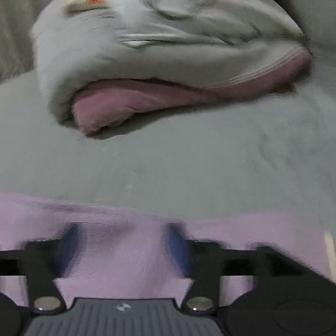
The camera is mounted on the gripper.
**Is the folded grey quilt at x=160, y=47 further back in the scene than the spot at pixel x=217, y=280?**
yes

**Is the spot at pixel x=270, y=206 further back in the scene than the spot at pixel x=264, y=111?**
no

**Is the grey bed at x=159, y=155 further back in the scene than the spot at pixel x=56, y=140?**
no

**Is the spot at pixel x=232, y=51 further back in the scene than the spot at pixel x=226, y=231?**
yes

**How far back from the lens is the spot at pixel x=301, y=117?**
roughly 14.8 in

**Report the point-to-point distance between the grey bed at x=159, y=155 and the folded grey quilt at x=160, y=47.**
roughly 7.2 in

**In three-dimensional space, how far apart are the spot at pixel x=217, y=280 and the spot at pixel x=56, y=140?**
roughly 18.5 in

